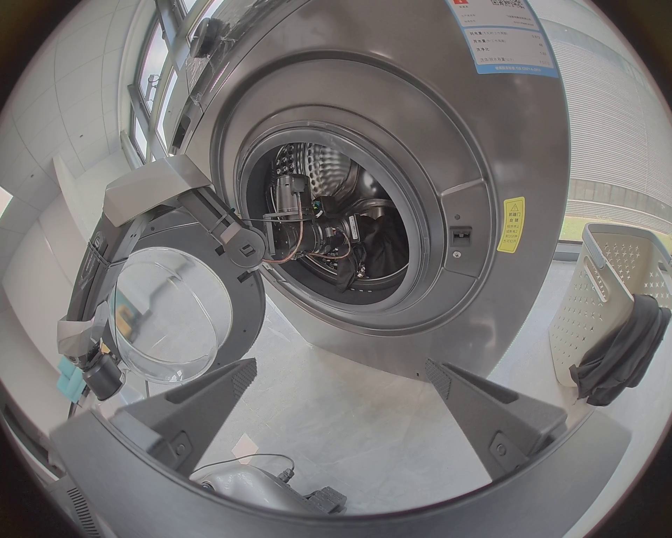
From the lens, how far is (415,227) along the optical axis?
0.173m

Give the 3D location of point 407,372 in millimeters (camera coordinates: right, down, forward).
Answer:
(190, 276, 428)

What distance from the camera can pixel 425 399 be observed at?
15.56 inches

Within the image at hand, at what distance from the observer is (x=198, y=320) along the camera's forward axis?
0.973ft

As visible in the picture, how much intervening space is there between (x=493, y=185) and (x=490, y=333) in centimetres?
21.1

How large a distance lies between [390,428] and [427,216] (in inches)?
20.30

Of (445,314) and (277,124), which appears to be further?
(445,314)

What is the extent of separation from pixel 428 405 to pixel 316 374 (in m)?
0.372

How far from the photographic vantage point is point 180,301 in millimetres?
280

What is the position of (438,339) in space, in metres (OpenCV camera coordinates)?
(0.172, 0.118, 0.270)

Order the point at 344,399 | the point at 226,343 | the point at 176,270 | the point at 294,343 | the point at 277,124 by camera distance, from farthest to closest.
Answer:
the point at 294,343, the point at 344,399, the point at 226,343, the point at 176,270, the point at 277,124

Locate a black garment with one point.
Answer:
(383, 244)

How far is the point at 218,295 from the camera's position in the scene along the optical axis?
0.341m

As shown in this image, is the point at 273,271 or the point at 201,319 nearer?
the point at 201,319

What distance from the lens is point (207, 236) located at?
30.9cm

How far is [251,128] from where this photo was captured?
17.9cm

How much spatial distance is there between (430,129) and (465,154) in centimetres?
3.3

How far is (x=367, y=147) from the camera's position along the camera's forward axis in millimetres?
144
